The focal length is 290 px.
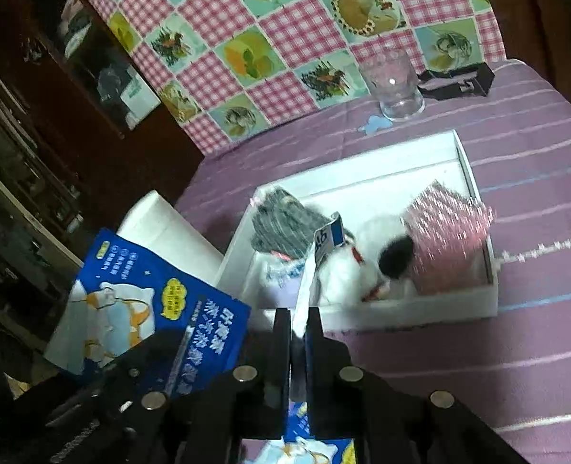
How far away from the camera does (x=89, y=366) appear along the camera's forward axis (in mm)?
131

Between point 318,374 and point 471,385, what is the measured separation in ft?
0.47

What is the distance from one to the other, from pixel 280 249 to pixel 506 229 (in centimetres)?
21.4

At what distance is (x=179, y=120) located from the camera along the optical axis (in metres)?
0.70

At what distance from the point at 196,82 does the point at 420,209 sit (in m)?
0.58

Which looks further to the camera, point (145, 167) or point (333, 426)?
point (145, 167)

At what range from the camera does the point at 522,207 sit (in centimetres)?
19.9

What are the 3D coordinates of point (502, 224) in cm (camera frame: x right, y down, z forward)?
(18.8, -0.8, 20.4)

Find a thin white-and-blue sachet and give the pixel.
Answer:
[322, 242]

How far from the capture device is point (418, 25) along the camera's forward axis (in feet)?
1.24

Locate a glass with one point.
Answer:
(393,80)

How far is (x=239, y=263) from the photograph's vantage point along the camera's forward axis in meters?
0.35

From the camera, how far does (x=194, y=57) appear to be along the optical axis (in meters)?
0.53

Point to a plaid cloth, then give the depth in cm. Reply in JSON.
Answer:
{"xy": [278, 223], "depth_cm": 27.1}

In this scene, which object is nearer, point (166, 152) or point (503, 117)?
point (503, 117)

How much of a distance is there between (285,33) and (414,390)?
1.844 ft

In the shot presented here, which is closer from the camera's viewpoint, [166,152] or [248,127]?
[248,127]

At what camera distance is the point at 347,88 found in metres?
0.54

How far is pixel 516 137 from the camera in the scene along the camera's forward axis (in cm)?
24.9

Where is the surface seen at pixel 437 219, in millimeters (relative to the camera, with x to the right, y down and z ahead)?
(115, -10, 202)
